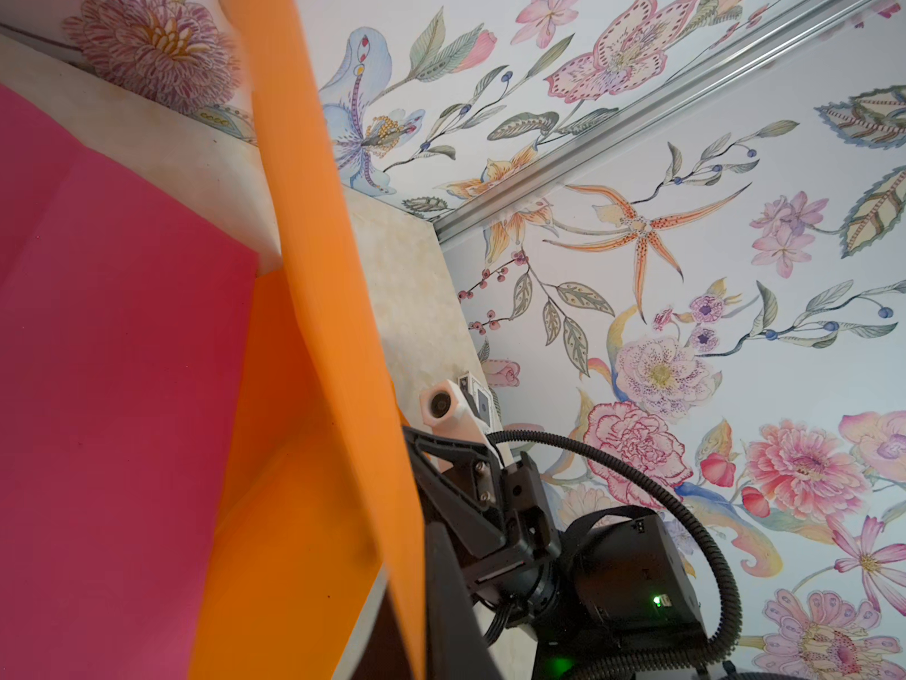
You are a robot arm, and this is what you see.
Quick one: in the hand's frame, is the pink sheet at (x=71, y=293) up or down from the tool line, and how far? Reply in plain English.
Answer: The TCP, moving up or down in the end effector's frame to center on the pink sheet at (x=71, y=293), needs to go 24 mm up.
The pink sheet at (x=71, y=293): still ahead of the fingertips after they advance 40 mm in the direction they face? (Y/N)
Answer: Y
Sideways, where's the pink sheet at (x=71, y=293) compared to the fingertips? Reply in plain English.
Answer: Measured sideways from the fingers, the position of the pink sheet at (x=71, y=293) is 162 mm to the left.
